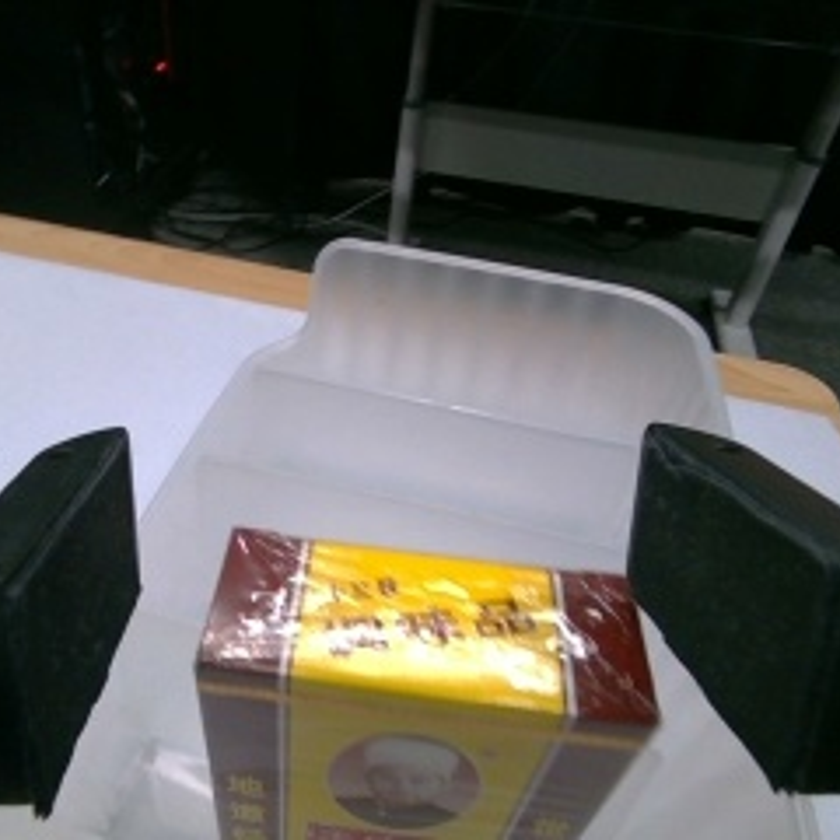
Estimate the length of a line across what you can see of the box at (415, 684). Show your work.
Actual span ≈ 5.7 cm
Edge pixels: (201, 684), (649, 684)
Span in the image = 649 - 201 = 448 px
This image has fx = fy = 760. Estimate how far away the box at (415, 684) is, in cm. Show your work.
Depth = focal length * actual span / span in the image = 760 * 5.7 / 448 = 9.7 cm
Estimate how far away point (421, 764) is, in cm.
10.6
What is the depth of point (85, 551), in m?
0.079
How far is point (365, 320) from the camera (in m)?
0.268
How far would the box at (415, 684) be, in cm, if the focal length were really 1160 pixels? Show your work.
Depth = focal length * actual span / span in the image = 1160 * 5.7 / 448 = 14.8 cm
